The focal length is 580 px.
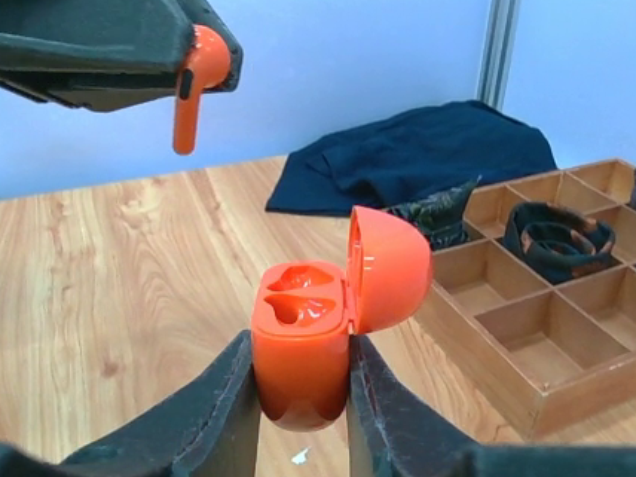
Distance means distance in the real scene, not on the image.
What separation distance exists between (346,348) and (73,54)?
0.337 ft

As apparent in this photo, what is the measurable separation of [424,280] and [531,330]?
39.3 cm

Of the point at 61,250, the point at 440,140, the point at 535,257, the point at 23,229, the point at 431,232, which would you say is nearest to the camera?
the point at 535,257

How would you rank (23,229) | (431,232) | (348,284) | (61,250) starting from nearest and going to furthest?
1. (348,284)
2. (431,232)
3. (61,250)
4. (23,229)

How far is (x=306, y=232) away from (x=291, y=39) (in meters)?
0.287

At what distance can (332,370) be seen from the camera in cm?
11.4

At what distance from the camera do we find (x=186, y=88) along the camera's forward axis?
0.482 feet

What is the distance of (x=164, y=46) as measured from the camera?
0.467 ft

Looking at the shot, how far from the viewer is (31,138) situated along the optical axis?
709 mm

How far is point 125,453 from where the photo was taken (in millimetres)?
72

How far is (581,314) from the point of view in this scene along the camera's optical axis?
0.437 m

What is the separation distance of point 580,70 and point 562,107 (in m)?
0.055

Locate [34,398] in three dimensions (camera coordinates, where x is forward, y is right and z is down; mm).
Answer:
(427, -211, 120)

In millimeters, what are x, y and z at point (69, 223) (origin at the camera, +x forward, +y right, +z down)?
(651, -278, -16)

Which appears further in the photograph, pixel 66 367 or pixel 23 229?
pixel 23 229

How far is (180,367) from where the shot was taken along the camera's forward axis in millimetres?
457

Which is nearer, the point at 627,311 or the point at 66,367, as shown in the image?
the point at 66,367

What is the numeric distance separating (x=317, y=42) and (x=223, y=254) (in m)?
0.349

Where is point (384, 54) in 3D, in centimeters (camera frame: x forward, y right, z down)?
(83.0, 9.4, -26.0)

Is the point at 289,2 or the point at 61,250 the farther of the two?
the point at 289,2

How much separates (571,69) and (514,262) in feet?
1.284

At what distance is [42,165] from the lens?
0.728 metres

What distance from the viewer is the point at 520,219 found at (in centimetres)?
51.9
